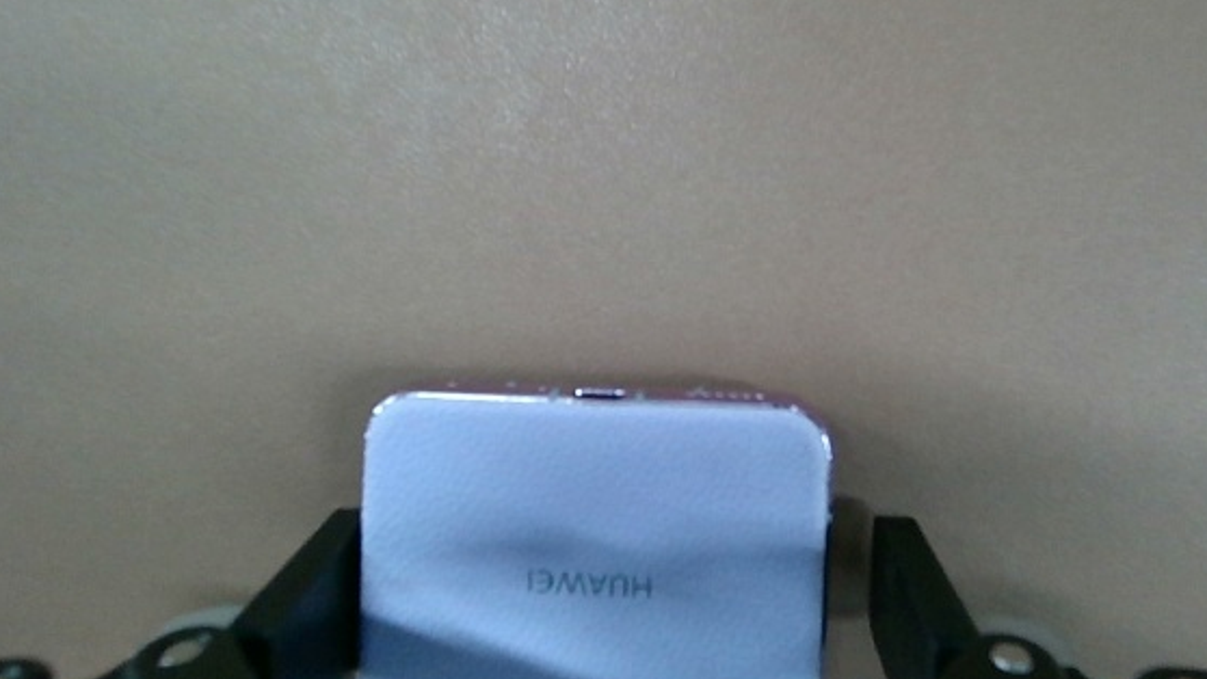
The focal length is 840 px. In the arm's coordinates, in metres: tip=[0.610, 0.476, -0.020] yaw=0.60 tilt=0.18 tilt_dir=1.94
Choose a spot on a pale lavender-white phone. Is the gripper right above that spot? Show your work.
Pale lavender-white phone: pixel (595, 563)
Going straight down, the gripper lands at: (633, 535)
Offset right in the picture ≈ -0.005 m
Offset up in the picture ≈ 0.006 m, after correcting for the viewing angle (in raw pixels, the point is below the landing spot)
Picture right, in the arm's axes = (cos(yaw), sin(yaw)) = (cos(0.60), sin(0.60)) = (0.825, 0.565)
Picture up, in the arm's axes = (-sin(yaw), cos(yaw)) = (-0.565, 0.825)
Move = offset right * picture right + offset up * picture up = -0.005 * (0.825, 0.565) + 0.006 * (-0.565, 0.825) = (-0.008, 0.002) m
Goal = tip + move = (0.610, 0.476) + (-0.008, 0.002) = (0.602, 0.478) m
Distance to move = sqrt((-0.008)^2 + 0.002^2) = 0.008 m
Lined up (within 0.02 m)? 0.008 < 0.02, so yes
